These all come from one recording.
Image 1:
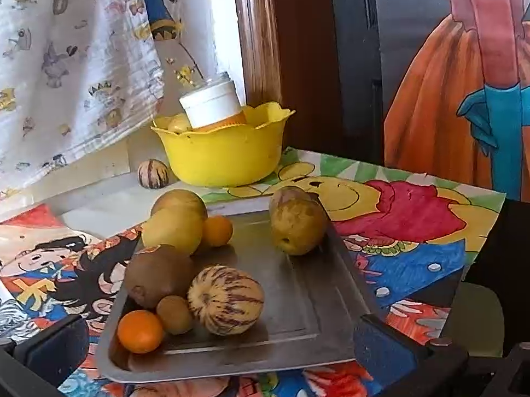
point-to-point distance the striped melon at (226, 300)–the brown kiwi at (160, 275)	69 millimetres.
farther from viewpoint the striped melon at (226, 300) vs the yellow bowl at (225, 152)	The yellow bowl.
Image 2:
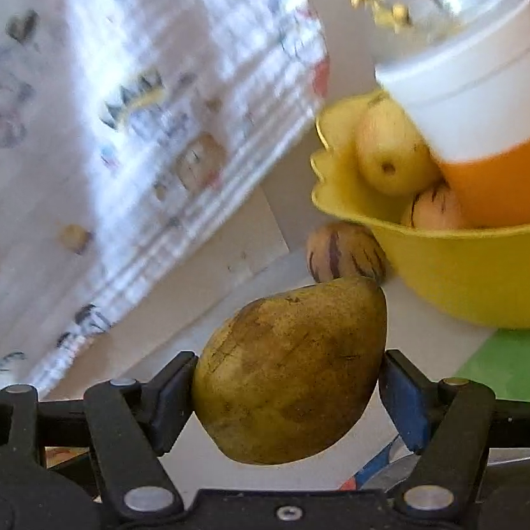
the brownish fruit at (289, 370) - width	54 millimetres.
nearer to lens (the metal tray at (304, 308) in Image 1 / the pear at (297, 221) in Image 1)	The metal tray.
